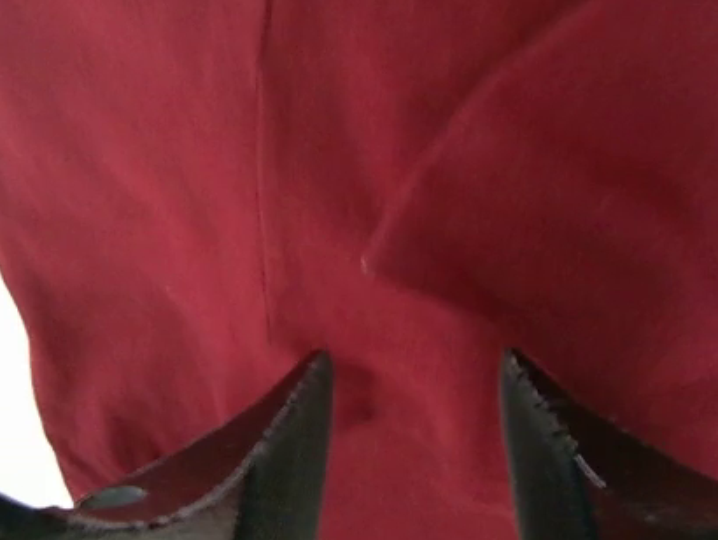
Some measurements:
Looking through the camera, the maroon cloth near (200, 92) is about 15 cm away.
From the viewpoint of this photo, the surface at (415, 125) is 14 cm away.
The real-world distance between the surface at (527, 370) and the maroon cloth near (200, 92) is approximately 9 cm.
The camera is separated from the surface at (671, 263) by 13 cm.
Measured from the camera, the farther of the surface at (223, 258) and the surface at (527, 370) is the surface at (223, 258).
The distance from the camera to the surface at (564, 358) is 16 cm.
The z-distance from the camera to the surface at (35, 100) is 17 cm.
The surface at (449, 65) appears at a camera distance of 13 cm.
